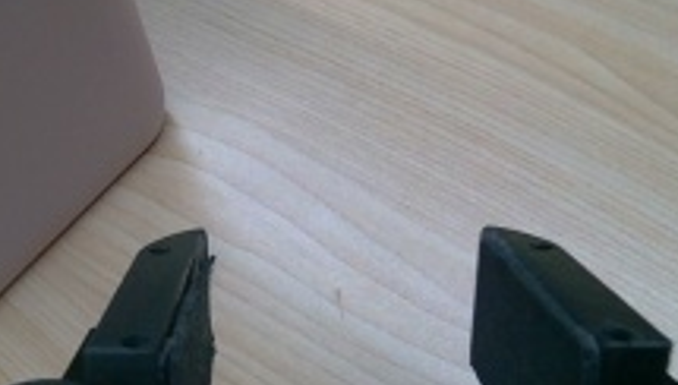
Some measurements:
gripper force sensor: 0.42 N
The spot at (x=332, y=52) is less than 0.2 m from camera, true?
no
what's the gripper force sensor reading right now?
the gripper force sensor reads 0.42 N.
How far is the spot at (x=499, y=358) from where the picture was taken? Use m.
0.101 m
Taking depth into account, what's the distance between the desk near (x=594, y=58) and the spot at (x=219, y=143)? Use m.
0.142 m
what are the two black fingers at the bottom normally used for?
they're normally used for grasping and holding things.
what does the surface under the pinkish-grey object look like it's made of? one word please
wood
Along the camera's optical axis, how much farther is the spot at (x=386, y=295) than the spot at (x=26, y=86)? Use m.
0.031 m
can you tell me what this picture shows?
a close-up of a pale wood-grain surface with a smooth pinkish-grey object at the upper left and two black gripper fingers at the bottom.
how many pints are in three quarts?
there are six pints in three quarts.
